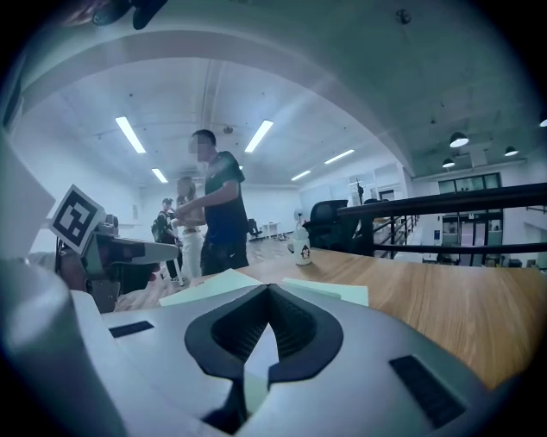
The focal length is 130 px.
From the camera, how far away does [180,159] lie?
345.4cm

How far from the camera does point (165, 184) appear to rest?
4.145m

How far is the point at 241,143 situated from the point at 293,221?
3.936 m

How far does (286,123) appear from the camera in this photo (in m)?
3.057

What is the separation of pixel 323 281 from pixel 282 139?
4210mm

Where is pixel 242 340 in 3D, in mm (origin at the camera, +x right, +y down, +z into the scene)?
(-21, 83, 68)

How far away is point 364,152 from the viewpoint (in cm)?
403.0

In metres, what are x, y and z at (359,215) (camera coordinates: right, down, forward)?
(0.504, -0.016, 0.687)

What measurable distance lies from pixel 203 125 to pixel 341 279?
375.2 centimetres

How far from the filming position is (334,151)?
4.523 metres

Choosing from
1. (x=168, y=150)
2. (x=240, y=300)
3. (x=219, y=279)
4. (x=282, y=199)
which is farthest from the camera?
(x=282, y=199)

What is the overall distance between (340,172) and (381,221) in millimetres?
3854

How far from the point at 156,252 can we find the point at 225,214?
2.441 ft

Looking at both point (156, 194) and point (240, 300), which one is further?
point (156, 194)

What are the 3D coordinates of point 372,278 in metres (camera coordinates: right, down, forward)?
(0.344, 0.209, 0.366)

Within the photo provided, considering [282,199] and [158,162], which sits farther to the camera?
[282,199]

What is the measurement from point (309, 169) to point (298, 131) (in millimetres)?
2392

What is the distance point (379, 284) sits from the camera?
324 millimetres

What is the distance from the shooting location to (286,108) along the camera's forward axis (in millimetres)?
2552

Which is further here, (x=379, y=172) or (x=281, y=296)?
(x=379, y=172)

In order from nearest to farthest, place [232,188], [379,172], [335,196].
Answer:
[232,188] → [379,172] → [335,196]

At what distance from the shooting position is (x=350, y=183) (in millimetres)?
4630

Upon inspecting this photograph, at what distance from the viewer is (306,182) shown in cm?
594.0
